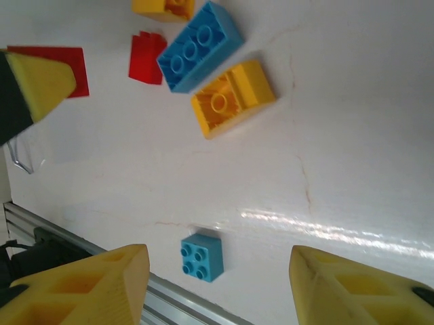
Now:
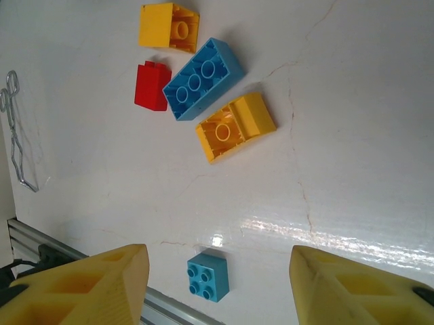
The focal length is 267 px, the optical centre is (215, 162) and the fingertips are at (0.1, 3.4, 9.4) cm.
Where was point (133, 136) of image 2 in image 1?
[128, 111]
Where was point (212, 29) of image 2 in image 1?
out of view
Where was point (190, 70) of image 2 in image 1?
[185, 38]
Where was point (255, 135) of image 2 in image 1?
[253, 105]
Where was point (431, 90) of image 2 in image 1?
out of view
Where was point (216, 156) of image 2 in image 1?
[212, 128]
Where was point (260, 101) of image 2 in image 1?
[259, 70]
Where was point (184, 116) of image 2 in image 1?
[179, 88]
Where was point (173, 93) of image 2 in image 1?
[167, 63]
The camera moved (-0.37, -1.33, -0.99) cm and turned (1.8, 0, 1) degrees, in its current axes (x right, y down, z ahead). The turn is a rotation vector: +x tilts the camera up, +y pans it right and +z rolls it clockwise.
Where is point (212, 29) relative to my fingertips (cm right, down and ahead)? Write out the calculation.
Match in image 1: out of view, so can't triangulate
Estimated depth: about 21.4 cm
Right of the camera: about -0.3 cm
Down from the camera: about -10.8 cm
From the fingertips = (right, down, depth) - fingertips = (-0.3, -10.8, 21.4) - (0.1, 3.4, 9.4) = (-0.4, -14.2, 12.0) cm
Is that point where the fingertips would close? no
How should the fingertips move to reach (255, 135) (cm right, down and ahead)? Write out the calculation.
Match in image 1: (253, 105)
Lens distortion: small
Without the rotation = (253, 105) rotated by (-1.8, 0, -1) degrees = (252, 113)
Parallax in y = 113 - 135 = -22 px
Pixels from centre = 113 - 162 = -49 px
Depth = (focal length * move down - pixels from centre * move ahead) / parallax = (267 * (-1.33) - (-49) * (-0.99)) / (-22) = (-355.11 - 48.51) / (-22) = -403.62 / (-22) = 18.3 cm
Right of the camera = (x - centre x) * depth / focal length = (255 - 215) * 18.3 / 267 = 2.7 cm
Down from the camera = (y - centre y) * depth / focal length = (135 - 162) * 18.3 / 267 = -1.9 cm
From the fingertips = (right, down, depth) - fingertips = (2.7, -1.9, 18.3) - (0.1, 3.4, 9.4) = (2.6, -5.3, 8.9) cm
Is that point where the fingertips would close? no
